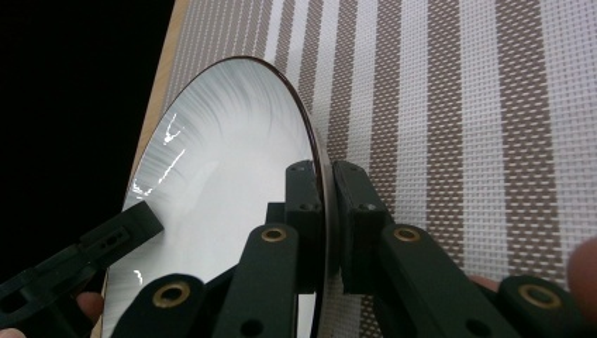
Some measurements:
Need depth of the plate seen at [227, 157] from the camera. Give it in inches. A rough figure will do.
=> 7 in.
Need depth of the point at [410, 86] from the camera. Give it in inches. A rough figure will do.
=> 5 in.
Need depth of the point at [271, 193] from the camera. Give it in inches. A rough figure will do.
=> 6 in.
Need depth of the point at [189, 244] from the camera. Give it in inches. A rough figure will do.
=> 7 in.
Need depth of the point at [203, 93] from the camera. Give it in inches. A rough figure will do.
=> 7 in.
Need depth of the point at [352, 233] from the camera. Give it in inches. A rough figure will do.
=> 3 in.
